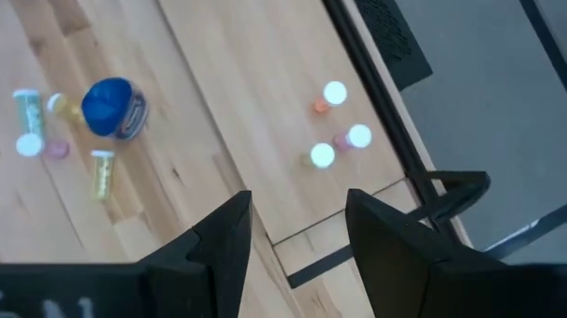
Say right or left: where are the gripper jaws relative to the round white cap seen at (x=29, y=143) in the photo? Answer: right
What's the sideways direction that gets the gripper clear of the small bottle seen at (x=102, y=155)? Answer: right
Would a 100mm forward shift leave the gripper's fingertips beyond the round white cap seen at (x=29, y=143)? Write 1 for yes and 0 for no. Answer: 0
